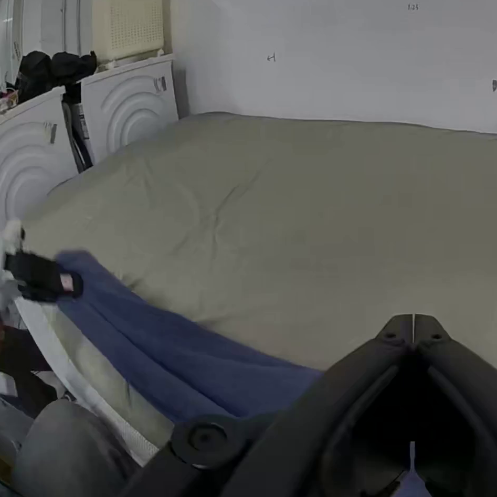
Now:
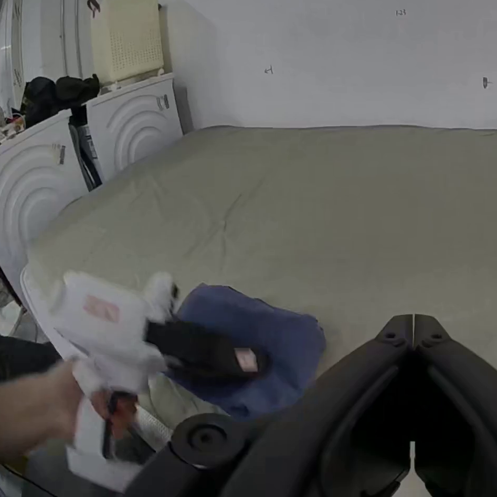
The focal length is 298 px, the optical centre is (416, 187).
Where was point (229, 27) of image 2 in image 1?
[234, 11]
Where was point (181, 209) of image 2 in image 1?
[172, 198]
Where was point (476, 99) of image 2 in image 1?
[483, 103]
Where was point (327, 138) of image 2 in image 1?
[328, 132]
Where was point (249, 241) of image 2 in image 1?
[242, 239]
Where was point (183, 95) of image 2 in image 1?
[181, 78]
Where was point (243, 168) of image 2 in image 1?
[239, 158]
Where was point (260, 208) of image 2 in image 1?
[255, 203]
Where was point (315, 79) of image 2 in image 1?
[320, 70]
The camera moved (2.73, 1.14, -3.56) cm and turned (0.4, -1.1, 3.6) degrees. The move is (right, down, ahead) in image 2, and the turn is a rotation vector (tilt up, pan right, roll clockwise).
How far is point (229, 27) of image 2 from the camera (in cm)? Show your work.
Same point in image 1: (234, 11)
Lens distortion: too large to triangulate
Depth by eye ~ 115.6 cm
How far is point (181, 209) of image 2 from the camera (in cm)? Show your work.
Same point in image 1: (172, 198)
Lens distortion: too large to triangulate
Depth by eye ~ 59.2 cm
